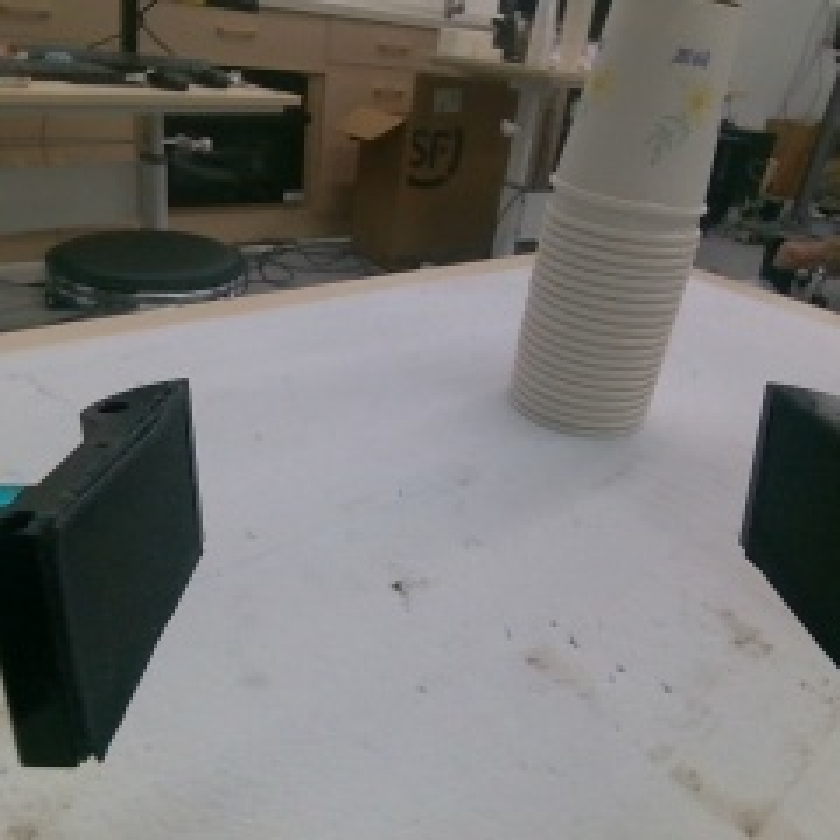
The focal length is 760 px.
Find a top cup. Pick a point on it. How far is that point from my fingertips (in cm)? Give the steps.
Where the fingertips would meet: pixel (470, 470), depth: about 11.4 cm
Top cup: pixel (656, 89), depth: about 30.6 cm
Ahead = object depth - fingertip depth = 30.6 - 11.4 = 19.2 cm
Right of the fingertips: about 9.2 cm
Down from the fingertips: about -14.1 cm
Distance = sqrt(ahead^2 + right^2 + down^2) = sqrt(19.2^2 + 9.2^2 + (-14.1)^2) = 25.5 cm
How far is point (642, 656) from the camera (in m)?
0.24
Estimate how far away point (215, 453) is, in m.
0.32
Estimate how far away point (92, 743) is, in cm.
7.4
